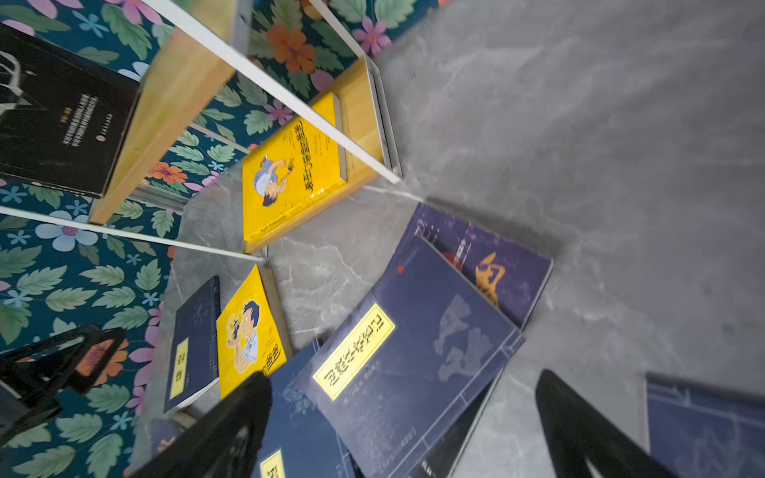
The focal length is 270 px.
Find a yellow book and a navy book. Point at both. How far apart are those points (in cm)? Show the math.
Yellow book: pixel (293, 170), depth ≈ 39.2 cm
Navy book: pixel (423, 342), depth ≈ 25.0 cm
Gap across the image ≈ 25.3 cm
Depth gap = 39.2 − 25.0 = 14.2 cm
Distance = √(gap across the image² + depth gap²) = √(25.3² + 14.2²) = 29.0 cm
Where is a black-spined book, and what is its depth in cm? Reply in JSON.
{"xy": [86, 123], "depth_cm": 28.8}
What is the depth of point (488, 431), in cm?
22.3
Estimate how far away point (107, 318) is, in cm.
62.3
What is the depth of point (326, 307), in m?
0.359
